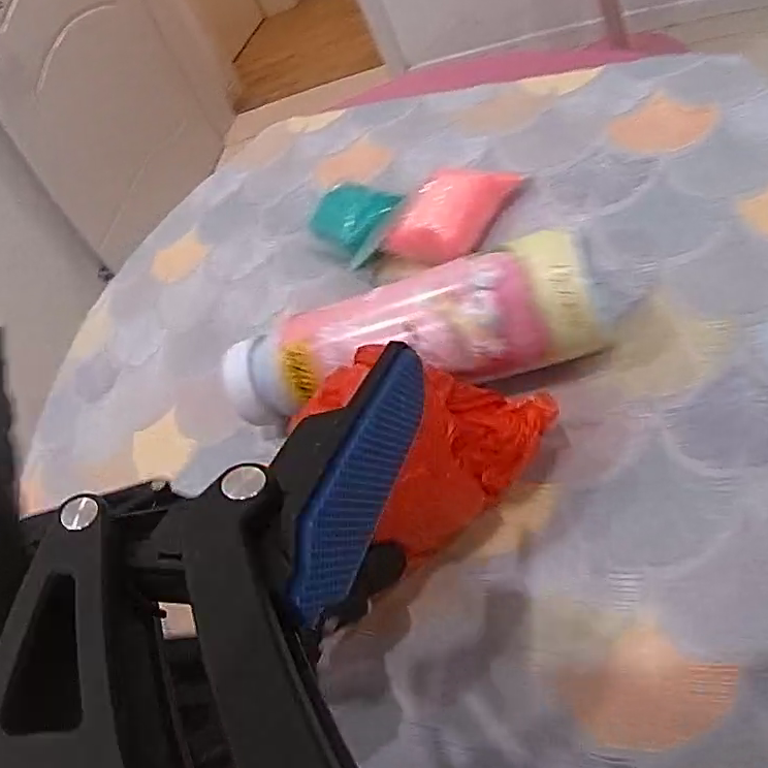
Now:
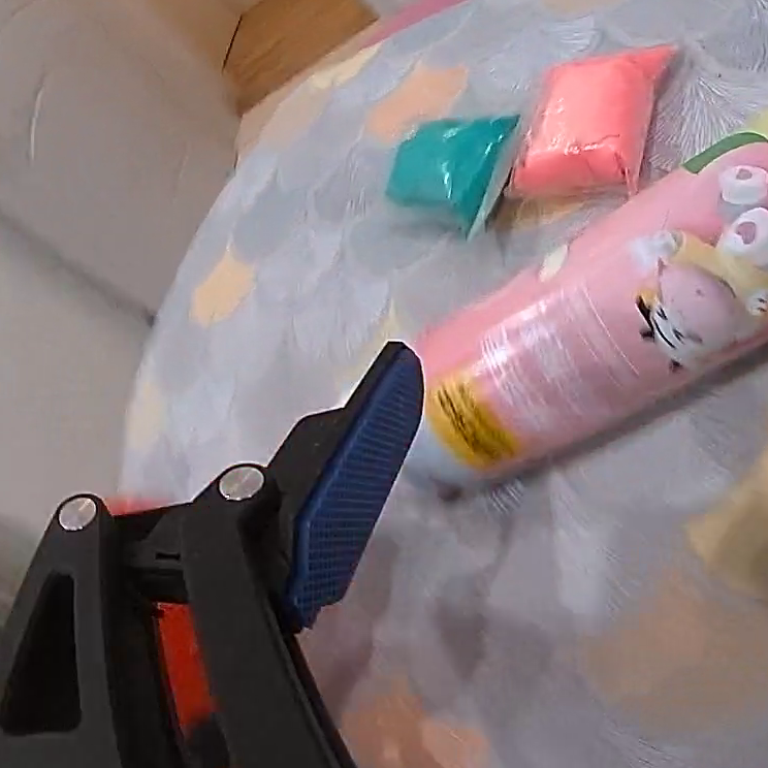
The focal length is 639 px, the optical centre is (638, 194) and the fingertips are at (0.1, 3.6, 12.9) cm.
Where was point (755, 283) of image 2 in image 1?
[476, 335]
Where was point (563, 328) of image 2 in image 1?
[364, 332]
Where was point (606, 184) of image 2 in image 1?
[443, 257]
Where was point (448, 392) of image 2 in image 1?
[292, 352]
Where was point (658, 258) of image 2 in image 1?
[426, 305]
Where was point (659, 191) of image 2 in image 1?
[449, 266]
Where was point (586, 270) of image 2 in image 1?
[390, 303]
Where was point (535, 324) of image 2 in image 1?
[351, 328]
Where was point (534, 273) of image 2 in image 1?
[362, 297]
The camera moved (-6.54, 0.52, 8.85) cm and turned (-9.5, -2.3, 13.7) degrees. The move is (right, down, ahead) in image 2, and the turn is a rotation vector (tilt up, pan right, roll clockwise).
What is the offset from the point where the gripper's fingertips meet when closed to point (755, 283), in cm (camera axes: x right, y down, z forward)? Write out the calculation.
Same point in image 1: (476, 335)
Lens distortion: small
Without the rotation = (476, 335) rotated by (9.5, 2.3, -13.7) degrees = (531, 257)
Parallax in x = 531 − 755 = -224 px
Pixels from centre = 531 − 638 = -107 px
Depth = (focal length × move right − pixels from centre × move ahead) ÷ parallax = (639 × (-6.54) − (-107) × 8.85) ÷ (-224) = (-4179.06 − (-946.95)) ÷ (-224) = -3232.11 ÷ (-224) = 14.4 cm
Right of the camera = (x − centre x) × depth ÷ focal length = (755 − 638) × 14.4 ÷ 639 = 2.6 cm
Down from the camera = (y − centre y) × depth ÷ focal length = (283 − 194) × 14.4 ÷ 639 = 2.0 cm
Offset = (right, down, depth) − fingertips = (2.6, 2.0, 14.4) − (0.1, 3.6, 12.9) = (2.5, -1.6, 1.5) cm
If I closed now, would that point be between the fingertips? no
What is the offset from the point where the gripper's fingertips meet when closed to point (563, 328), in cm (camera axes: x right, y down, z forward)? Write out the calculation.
Same point in image 1: (364, 332)
Lens distortion: too large to triangulate
Depth by eye ≈ 14.3 cm
Right of the camera = (x − centre x) × depth ÷ focal length = (563 − 638) × 14.3 ÷ 639 = -1.7 cm
Down from the camera = (y − centre y) × depth ÷ focal length = (328 − 194) × 14.3 ÷ 639 = 3.0 cm
Offset = (right, down, depth) − fingertips = (-1.7, 3.0, 14.3) − (0.1, 3.6, 12.9) = (-1.8, -0.6, 1.4) cm
If I closed now, would that point be between the fingertips? maybe
